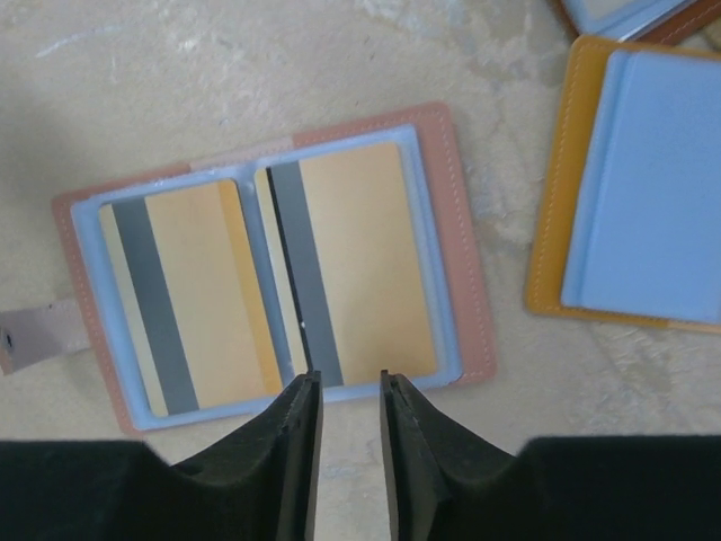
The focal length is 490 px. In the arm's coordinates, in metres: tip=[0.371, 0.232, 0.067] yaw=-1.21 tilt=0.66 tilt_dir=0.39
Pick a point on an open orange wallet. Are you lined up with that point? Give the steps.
Open orange wallet: pixel (683, 192)
Going straight down, the gripper lands at: (353, 353)
Error right in the image ≈ 0.125 m
Error up in the image ≈ 0.064 m
Image right, in the arm's axes = (cos(yaw), sin(yaw)) = (cos(-1.21), sin(-1.21)) = (0.353, -0.936)
Image up, in the arm's axes = (-sin(yaw), cos(yaw)) = (0.936, 0.353)
Move = error right * image right + error up * image up = 0.125 * (0.353, -0.936) + 0.064 * (0.936, 0.353) = (0.104, -0.094) m
Target = tip + move = (0.371, 0.232) + (0.104, -0.094) = (0.475, 0.138) m
Length of the move = sqrt(0.104^2 + (-0.094)^2) = 0.140 m
Lined up (within 0.02 m)? 0.140 >= 0.02, so no
